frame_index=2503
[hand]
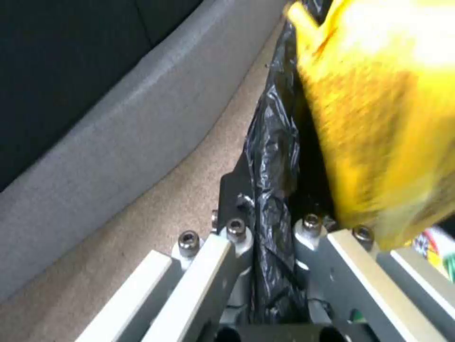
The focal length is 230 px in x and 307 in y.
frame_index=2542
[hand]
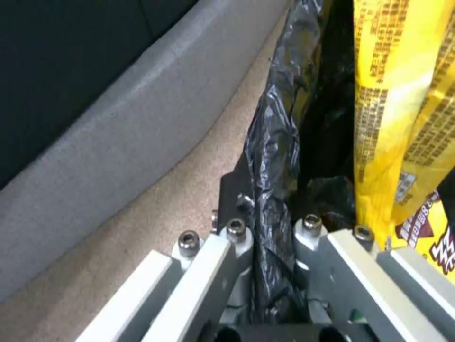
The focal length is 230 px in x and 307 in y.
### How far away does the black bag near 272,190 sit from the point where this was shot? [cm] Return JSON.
{"answer_cm": 10.4}

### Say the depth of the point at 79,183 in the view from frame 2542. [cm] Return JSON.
{"answer_cm": 33.3}

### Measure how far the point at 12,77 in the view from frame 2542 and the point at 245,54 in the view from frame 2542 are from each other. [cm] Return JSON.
{"answer_cm": 41.1}

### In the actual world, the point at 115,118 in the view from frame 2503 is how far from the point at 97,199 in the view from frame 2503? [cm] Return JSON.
{"answer_cm": 11.4}

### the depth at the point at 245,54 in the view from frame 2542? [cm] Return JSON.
{"answer_cm": 52.2}

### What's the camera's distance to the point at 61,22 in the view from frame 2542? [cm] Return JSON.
{"answer_cm": 25.0}

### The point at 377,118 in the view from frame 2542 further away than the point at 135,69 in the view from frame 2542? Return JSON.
{"answer": false}

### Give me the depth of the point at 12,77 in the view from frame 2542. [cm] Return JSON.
{"answer_cm": 23.4}

